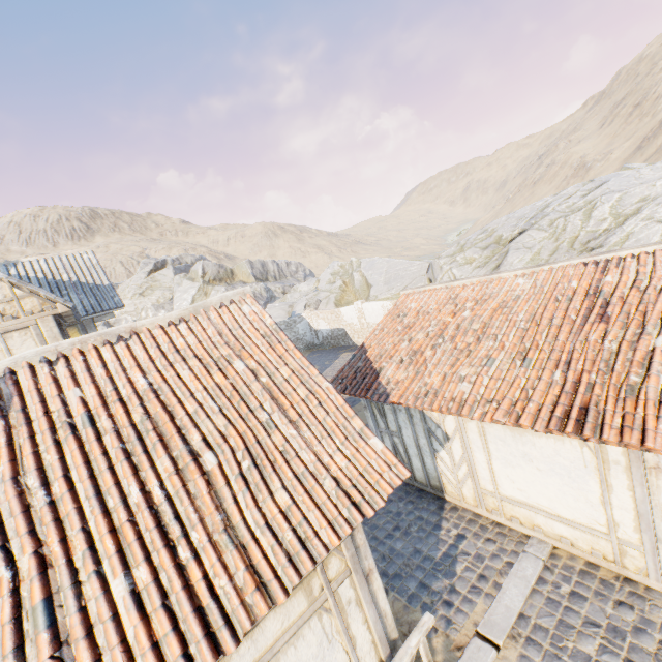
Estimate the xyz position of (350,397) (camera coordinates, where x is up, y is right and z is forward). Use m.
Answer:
(-3.11, 0.89, 15.45)

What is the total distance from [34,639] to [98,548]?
70 centimetres

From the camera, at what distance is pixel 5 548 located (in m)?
3.15

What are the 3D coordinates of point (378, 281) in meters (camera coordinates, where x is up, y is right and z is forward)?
(4.01, 3.84, 27.03)

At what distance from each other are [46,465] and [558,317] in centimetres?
772

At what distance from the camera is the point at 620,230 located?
13.0 meters

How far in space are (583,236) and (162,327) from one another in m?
16.7

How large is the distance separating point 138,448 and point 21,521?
1.14m

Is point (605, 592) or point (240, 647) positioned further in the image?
point (605, 592)

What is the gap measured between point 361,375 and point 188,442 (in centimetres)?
455

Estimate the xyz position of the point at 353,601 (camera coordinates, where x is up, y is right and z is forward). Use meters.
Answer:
(-3.29, 0.27, 4.03)

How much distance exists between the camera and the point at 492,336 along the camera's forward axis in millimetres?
6387

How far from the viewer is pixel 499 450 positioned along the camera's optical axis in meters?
6.20

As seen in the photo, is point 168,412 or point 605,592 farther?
point 605,592

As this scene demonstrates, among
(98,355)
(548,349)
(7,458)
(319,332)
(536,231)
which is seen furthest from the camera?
(319,332)

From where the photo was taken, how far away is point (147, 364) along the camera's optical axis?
16.0ft

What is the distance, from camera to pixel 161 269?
5734 centimetres

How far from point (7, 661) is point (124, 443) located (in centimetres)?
189

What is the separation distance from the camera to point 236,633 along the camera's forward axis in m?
3.11

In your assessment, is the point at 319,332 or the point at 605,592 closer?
the point at 605,592

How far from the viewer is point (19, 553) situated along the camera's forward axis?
3170 millimetres

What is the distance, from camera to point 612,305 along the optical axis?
5344mm

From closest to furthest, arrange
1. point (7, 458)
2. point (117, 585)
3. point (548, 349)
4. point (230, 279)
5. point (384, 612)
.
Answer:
1. point (117, 585)
2. point (7, 458)
3. point (384, 612)
4. point (548, 349)
5. point (230, 279)
